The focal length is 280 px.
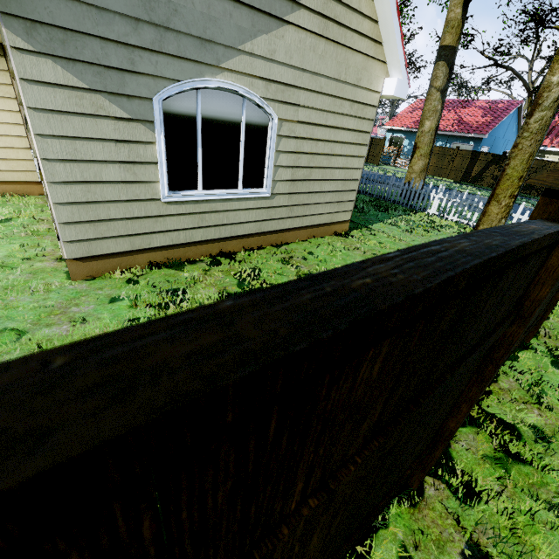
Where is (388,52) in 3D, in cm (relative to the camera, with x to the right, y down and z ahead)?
(213, -443, 547)

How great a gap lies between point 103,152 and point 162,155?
717 millimetres

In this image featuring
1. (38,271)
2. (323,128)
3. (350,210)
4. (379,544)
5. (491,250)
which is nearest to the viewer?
(491,250)

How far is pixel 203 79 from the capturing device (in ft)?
12.4

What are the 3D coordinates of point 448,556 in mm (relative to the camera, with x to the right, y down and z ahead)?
(1063, 1744, 1758)

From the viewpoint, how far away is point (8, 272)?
392cm

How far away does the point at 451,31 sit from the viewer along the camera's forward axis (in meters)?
11.0

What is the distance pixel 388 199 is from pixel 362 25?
25.1 feet

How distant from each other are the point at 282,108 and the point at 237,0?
4.70 feet

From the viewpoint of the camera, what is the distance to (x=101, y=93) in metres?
3.23

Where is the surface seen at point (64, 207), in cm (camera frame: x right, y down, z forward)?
(-269, -90, 349)

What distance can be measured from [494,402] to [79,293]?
16.5ft

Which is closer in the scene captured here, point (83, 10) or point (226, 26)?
point (83, 10)

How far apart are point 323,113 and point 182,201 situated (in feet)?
10.3

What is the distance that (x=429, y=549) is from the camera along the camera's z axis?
1.78 metres

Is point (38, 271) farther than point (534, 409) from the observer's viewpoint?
Yes

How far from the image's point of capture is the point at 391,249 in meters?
6.64

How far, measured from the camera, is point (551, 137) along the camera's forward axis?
72.5 feet

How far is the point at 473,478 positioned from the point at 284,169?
496 cm

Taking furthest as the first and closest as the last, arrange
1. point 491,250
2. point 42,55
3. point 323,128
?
point 323,128, point 42,55, point 491,250

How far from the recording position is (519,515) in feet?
6.58

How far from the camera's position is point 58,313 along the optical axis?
332 cm
